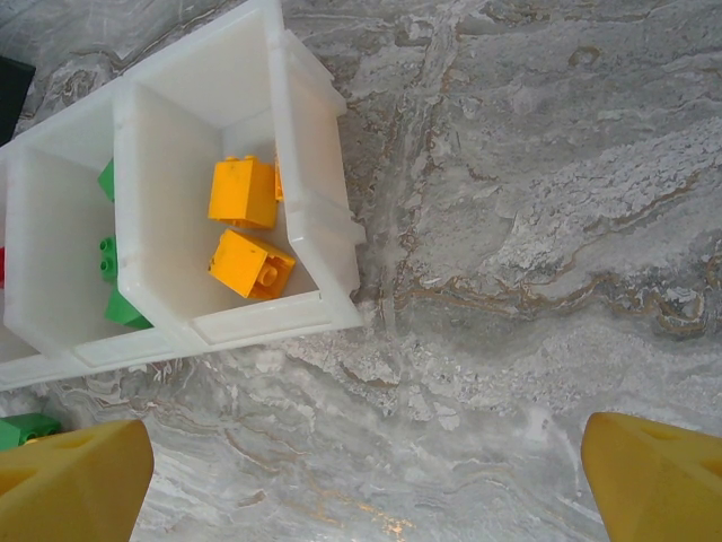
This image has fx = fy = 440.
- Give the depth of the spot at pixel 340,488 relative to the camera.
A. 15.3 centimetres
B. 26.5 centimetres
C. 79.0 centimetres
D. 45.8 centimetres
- B
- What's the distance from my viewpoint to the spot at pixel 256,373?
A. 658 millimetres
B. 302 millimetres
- B
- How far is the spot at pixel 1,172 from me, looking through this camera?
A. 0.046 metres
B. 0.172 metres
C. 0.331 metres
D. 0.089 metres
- C
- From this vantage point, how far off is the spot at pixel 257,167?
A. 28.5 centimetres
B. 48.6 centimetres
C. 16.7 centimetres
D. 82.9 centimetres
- A
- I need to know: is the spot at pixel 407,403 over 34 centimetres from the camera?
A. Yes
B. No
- B
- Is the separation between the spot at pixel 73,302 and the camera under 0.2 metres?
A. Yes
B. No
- B
